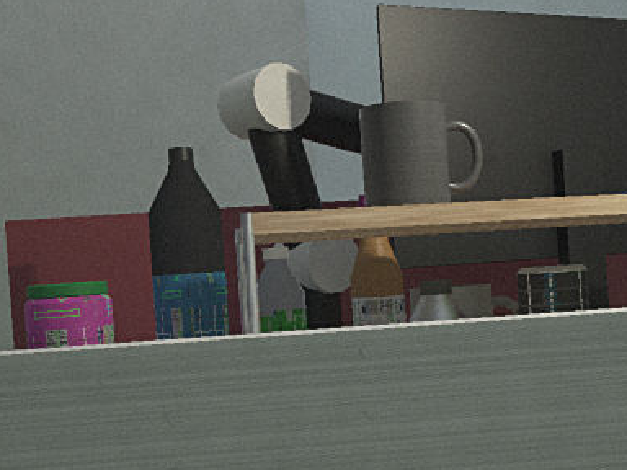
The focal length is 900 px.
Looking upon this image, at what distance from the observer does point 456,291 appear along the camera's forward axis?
0.852 m

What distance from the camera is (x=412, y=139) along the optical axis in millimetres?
833

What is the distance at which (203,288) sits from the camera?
1.106 metres

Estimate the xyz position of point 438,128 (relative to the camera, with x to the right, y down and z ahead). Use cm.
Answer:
(11.8, -10.1, 84.6)

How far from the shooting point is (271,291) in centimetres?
103.6

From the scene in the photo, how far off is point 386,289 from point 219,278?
234mm

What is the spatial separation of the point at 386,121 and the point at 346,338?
544mm

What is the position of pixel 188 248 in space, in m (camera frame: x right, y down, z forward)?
(-0.148, 0.017, 1.104)

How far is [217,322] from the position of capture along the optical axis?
1116 millimetres

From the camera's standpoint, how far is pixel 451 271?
1.420 m

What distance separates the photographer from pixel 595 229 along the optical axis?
3.624ft

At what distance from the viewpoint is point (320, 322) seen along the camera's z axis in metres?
1.258

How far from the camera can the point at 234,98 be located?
1243 mm

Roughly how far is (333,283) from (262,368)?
0.935m

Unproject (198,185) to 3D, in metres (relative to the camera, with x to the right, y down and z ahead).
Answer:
(-0.139, -0.060, 1.132)

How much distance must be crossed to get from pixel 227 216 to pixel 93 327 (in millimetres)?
495
